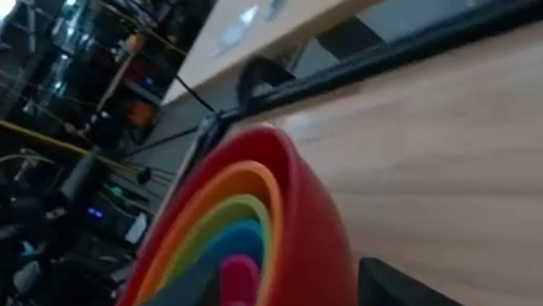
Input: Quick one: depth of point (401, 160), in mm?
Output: Estimated at 352 mm.
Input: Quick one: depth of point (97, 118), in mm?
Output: Estimated at 3968 mm.
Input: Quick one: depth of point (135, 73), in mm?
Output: Estimated at 4097 mm.
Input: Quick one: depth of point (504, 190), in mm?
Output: Estimated at 262 mm.
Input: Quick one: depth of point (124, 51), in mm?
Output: Estimated at 4104 mm.
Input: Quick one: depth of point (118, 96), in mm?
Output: Estimated at 4049 mm.
